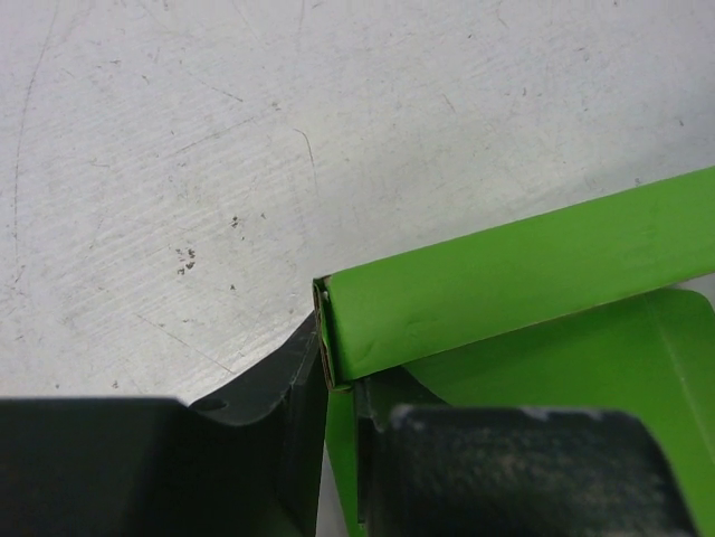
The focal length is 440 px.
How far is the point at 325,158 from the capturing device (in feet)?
0.637

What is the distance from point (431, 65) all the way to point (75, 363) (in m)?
0.202

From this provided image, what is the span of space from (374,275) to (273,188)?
0.360 feet

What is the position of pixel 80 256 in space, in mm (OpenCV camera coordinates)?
(-116, -7, 184)

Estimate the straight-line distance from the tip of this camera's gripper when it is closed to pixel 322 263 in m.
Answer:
0.041

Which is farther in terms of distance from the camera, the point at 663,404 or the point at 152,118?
the point at 152,118

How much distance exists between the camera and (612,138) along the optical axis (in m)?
0.196

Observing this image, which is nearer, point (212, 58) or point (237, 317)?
point (237, 317)

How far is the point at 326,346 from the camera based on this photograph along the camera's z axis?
0.095 m

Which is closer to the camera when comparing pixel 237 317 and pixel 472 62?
pixel 237 317

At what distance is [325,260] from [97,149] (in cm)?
11.6

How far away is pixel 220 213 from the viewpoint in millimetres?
188

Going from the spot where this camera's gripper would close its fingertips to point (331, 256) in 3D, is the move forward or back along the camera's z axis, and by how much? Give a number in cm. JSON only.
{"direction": "forward", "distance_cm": 3.4}

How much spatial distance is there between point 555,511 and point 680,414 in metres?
0.182

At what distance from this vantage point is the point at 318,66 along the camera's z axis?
0.205 metres

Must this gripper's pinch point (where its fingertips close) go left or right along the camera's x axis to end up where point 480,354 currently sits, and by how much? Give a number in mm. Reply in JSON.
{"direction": "right", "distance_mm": 54}

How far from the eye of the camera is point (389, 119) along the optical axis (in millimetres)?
199

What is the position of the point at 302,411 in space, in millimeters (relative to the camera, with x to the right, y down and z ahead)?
(-10, 27, 86)

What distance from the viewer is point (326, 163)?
19.4 cm

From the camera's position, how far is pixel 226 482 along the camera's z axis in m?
0.050

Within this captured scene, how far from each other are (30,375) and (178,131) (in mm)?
118

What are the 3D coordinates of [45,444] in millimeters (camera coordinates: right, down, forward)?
(-22, 12, 31)

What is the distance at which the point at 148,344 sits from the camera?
0.575ft

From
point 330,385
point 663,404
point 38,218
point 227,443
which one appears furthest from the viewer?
point 38,218

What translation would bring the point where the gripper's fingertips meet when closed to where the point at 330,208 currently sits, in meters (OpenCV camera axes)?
(-0.006, -0.045, 0.039)

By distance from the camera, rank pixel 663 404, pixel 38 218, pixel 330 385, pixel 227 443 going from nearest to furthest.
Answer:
pixel 227 443
pixel 330 385
pixel 663 404
pixel 38 218
